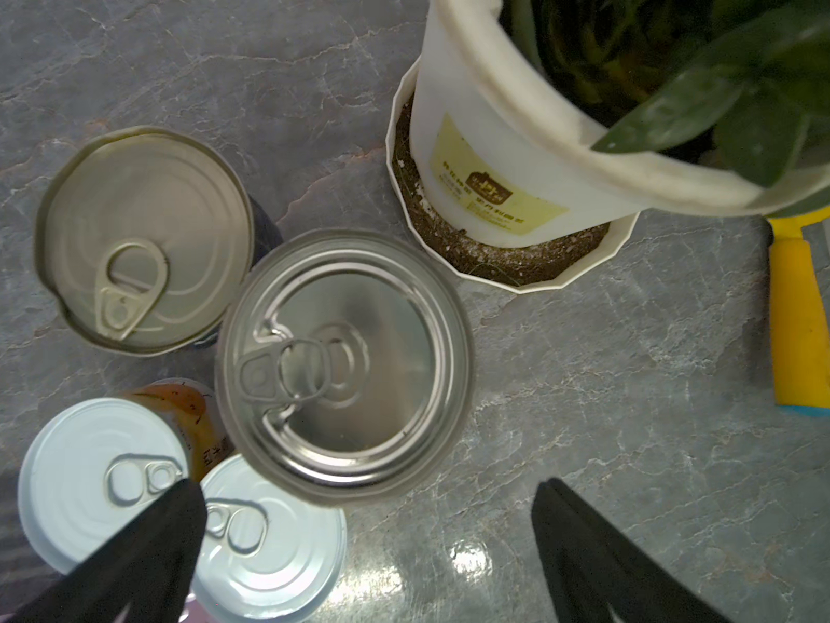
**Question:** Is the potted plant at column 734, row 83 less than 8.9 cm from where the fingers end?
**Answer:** No

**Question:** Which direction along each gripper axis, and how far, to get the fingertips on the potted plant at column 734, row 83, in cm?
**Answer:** right by 7.8, up by 9.4, forward by 2.4

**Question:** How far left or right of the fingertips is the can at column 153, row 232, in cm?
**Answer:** left by 7.3

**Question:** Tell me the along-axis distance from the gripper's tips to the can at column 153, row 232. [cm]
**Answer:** 5.4

